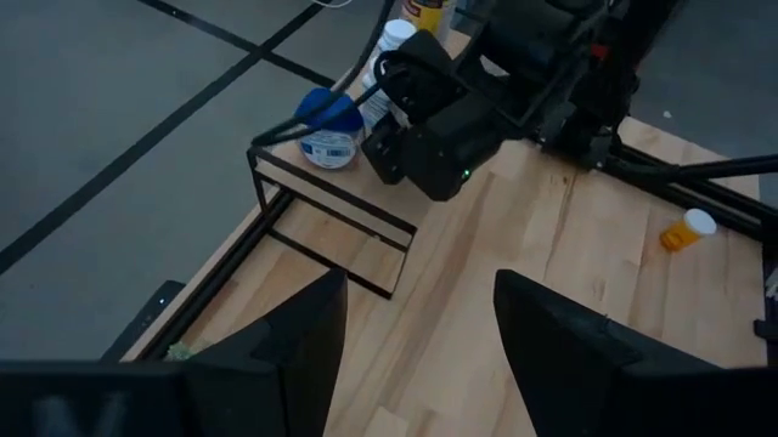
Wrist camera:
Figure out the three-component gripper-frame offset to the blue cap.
5.6 cm to the left, 1.4 cm up and 30.8 cm forward in the hand's frame.

